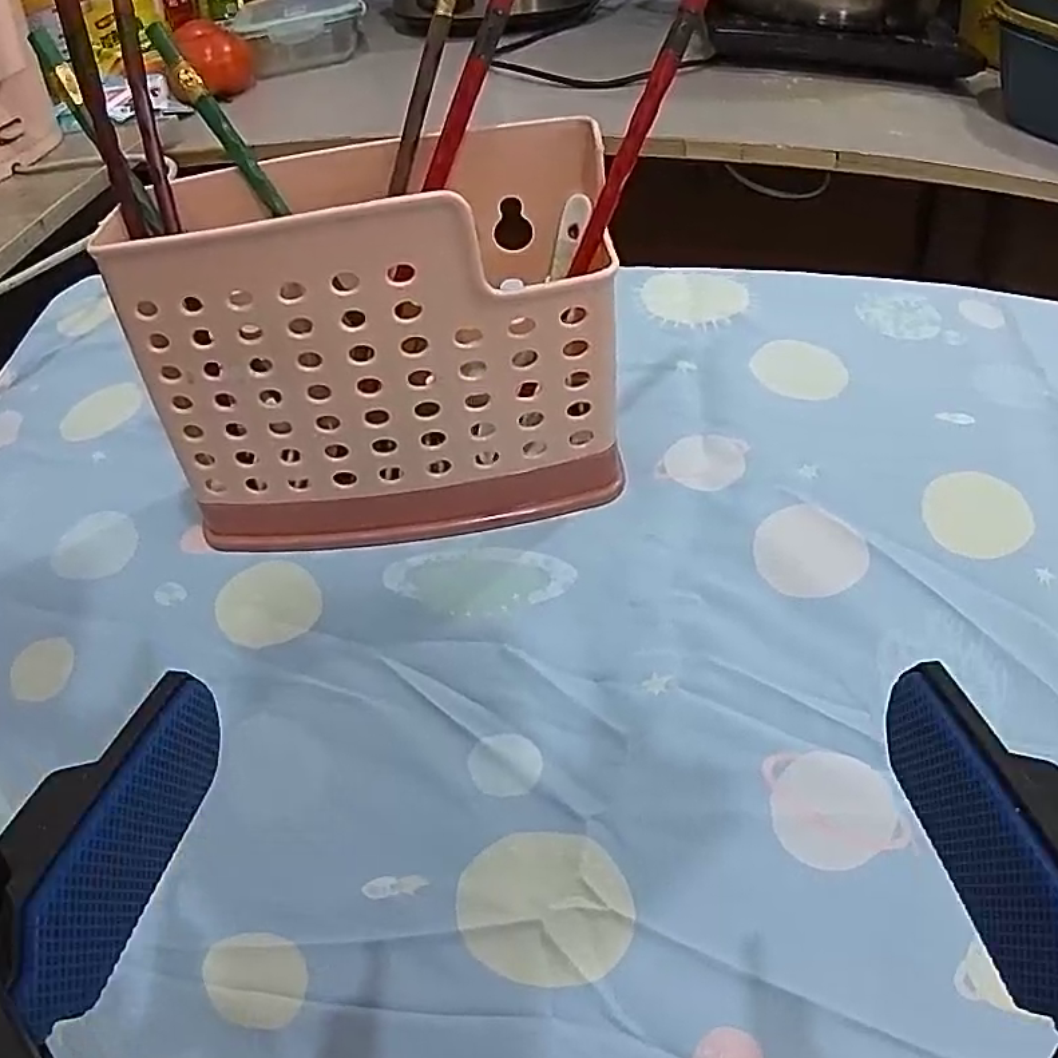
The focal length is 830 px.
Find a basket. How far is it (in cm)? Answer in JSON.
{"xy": [345, 380], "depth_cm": 28.7}
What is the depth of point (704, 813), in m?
0.238
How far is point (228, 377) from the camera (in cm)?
28.4
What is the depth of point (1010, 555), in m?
0.304
